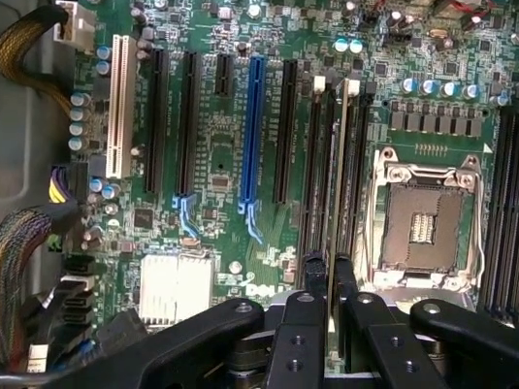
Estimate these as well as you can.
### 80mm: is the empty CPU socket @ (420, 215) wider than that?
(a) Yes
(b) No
b

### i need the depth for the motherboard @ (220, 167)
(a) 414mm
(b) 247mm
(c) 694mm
b

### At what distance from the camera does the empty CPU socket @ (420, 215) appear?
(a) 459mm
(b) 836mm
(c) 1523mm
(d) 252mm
d

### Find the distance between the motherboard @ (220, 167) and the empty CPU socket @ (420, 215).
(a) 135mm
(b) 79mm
a

